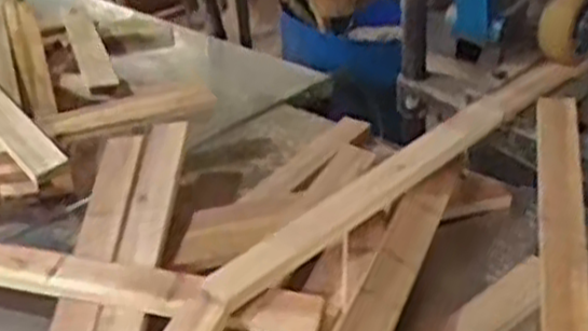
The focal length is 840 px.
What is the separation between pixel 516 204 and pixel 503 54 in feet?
0.974

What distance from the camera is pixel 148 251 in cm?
101.7

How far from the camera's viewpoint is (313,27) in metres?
2.914

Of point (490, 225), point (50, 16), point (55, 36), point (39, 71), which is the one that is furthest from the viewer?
point (50, 16)

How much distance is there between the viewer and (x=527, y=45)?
4.273ft

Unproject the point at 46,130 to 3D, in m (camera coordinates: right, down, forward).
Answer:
(-0.351, -0.049, 1.207)

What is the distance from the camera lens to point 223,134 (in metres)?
1.472

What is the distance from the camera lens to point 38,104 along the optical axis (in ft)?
4.308

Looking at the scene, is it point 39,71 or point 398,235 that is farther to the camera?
point 39,71

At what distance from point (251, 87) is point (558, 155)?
0.733 metres

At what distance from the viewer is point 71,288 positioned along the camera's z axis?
3.150 feet

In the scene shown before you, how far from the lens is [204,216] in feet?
3.613

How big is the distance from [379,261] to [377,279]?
2.4 centimetres

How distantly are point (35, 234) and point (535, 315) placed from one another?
0.680 m

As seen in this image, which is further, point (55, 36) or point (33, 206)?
point (55, 36)

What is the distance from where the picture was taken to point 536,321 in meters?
0.922

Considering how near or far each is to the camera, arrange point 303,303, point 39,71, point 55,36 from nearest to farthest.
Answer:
point 303,303 → point 39,71 → point 55,36

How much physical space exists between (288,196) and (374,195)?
114 millimetres

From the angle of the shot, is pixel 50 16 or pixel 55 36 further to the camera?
pixel 50 16

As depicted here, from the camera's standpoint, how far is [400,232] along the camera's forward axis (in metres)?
0.971

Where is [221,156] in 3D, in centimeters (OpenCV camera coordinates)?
(-12.4, -1.5, 145.3)

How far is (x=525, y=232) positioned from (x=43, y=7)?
123.6cm

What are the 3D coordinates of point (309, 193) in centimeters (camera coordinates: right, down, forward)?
(2.0, 3.7, 110.8)
